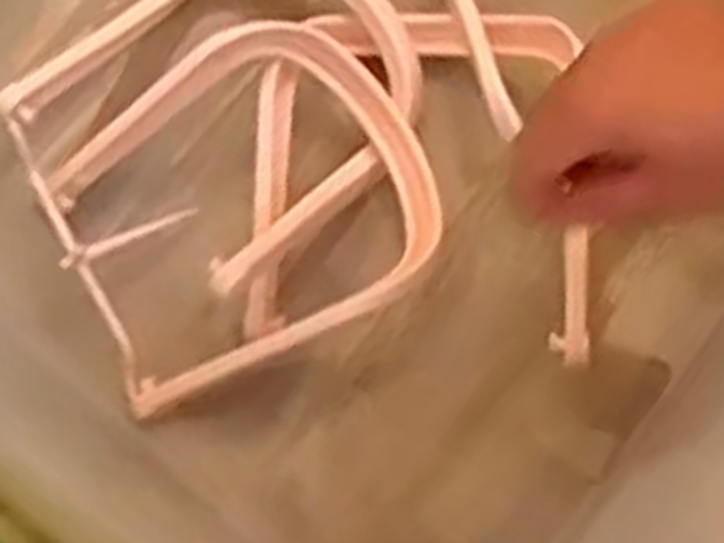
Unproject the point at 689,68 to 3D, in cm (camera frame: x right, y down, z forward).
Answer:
(11.1, -6.9, 42.4)

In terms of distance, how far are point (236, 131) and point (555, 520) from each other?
0.868ft

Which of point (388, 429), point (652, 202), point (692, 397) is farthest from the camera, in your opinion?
point (388, 429)

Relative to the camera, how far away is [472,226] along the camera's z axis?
648 mm

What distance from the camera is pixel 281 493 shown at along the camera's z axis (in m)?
0.616

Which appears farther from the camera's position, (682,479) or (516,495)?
(516,495)

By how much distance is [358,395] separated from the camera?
0.637 meters

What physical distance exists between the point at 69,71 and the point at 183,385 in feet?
0.569

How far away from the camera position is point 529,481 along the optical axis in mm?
604

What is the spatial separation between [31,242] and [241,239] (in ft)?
0.369

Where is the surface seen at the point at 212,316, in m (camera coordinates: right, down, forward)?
(-0.077, 0.023, 0.638)

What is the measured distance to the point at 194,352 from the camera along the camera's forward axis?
0.630 meters

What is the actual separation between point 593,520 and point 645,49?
9.12 inches

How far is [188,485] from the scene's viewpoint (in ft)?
2.010

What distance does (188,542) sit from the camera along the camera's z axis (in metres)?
0.597

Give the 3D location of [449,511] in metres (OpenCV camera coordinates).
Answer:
(0.042, 0.116, 0.607)

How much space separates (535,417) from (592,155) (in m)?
0.209

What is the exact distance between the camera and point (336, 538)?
0.605 meters

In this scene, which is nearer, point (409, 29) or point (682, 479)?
point (682, 479)

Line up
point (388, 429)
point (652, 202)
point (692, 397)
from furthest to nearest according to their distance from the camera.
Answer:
point (388, 429) → point (692, 397) → point (652, 202)

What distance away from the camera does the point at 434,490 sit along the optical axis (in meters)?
0.612

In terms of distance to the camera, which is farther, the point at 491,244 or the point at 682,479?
the point at 491,244
